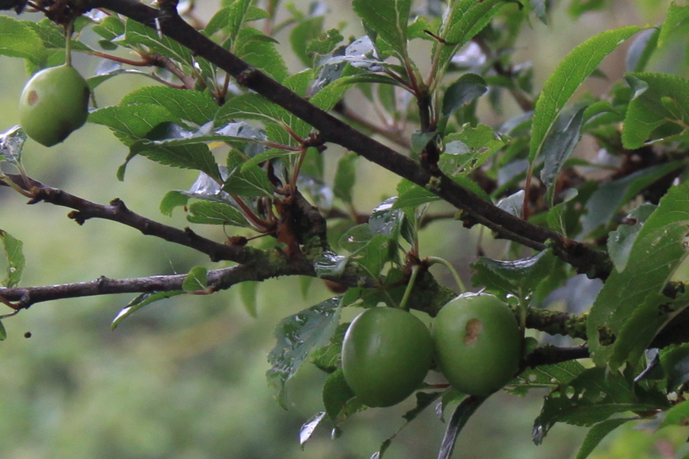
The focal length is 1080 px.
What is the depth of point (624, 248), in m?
0.302
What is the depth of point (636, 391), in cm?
33.1
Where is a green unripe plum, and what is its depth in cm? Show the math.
Location: (477, 344)
Endpoints: (468, 292), (485, 395)
Size in pixels = √((485 − 468)² + (395 − 292)²) = 104 px
True size ≈ 3.0 cm
Distance from the camera = focal length × true size / size in pixels = 1080 × 3.0 / 104 = 31.2 cm
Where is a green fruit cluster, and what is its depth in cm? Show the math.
Location: (412, 350)
Endpoints: (341, 362), (521, 337)
Size in pixels = √((521 − 341)² + (362 − 337)²) = 182 px
True size ≈ 5.2 cm
Distance from the camera = focal length × true size / size in pixels = 1080 × 5.2 / 182 = 30.9 cm
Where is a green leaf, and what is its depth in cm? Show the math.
Location: (634, 284)
Endpoints: (591, 355), (680, 223)
Size in pixels = √((680 − 591)² + (355 − 223)²) = 159 px
True size ≈ 4.5 cm
Distance from the camera = focal length × true size / size in pixels = 1080 × 4.5 / 159 = 30.6 cm
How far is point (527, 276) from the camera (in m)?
0.323
